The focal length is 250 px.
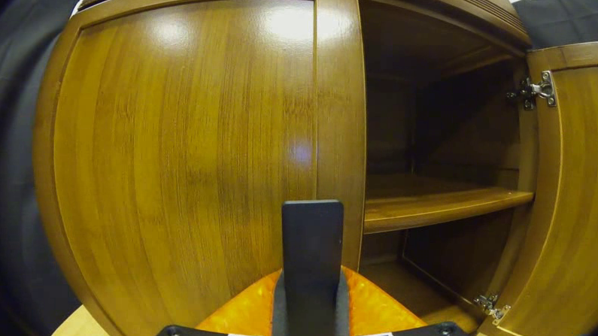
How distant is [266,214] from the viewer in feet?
0.474

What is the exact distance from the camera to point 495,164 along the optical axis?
0.264 m

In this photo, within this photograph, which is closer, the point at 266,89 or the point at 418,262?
the point at 266,89

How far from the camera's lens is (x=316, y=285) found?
10.8 cm

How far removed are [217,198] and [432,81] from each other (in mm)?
458

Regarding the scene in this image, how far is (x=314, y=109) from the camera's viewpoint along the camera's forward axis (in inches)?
5.46

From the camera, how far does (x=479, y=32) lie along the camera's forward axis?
0.159m

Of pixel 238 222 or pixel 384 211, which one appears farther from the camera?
pixel 384 211

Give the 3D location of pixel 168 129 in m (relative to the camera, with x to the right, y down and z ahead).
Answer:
(-0.082, -0.027, 0.133)

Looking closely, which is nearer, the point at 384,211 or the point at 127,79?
the point at 127,79

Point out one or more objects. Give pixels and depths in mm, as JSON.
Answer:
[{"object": "shelf", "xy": [436, 204], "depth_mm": 212}]

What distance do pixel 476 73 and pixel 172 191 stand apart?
421mm

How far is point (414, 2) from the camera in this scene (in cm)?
14.6

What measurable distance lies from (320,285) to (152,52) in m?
0.190

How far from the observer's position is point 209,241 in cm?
14.3

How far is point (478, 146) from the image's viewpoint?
29.8 cm

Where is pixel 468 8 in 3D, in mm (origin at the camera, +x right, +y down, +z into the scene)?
(169, -183, 143)

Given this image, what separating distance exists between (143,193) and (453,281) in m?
0.529
